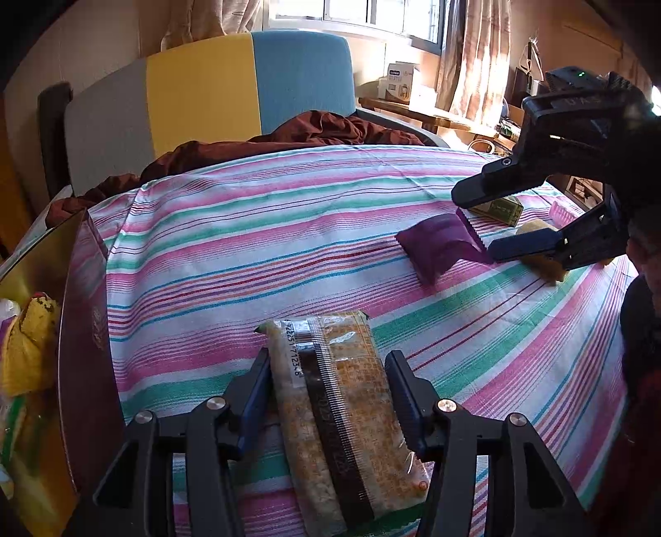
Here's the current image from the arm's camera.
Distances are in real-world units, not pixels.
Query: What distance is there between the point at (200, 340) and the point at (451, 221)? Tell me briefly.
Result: About 18.1 cm.
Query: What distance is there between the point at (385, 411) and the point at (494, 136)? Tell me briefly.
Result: About 134.6 cm.
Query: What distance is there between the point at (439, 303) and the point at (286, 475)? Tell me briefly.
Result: About 13.5 cm.
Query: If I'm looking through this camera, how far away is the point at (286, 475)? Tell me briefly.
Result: Somewhere near 8.3 cm.
